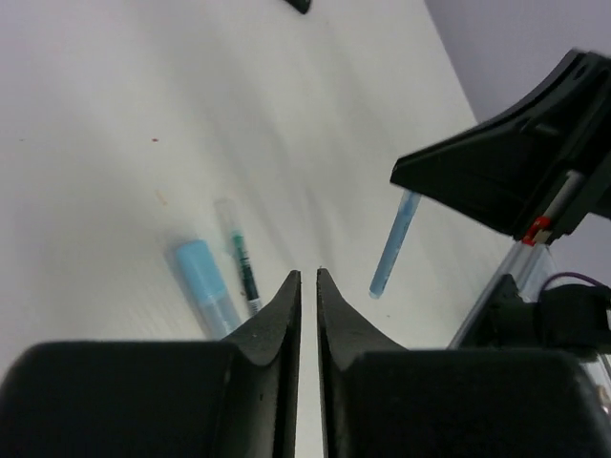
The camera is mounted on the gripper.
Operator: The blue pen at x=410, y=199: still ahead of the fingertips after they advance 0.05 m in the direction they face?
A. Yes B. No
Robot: A. Yes
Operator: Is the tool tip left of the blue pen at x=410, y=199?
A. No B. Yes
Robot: B. Yes
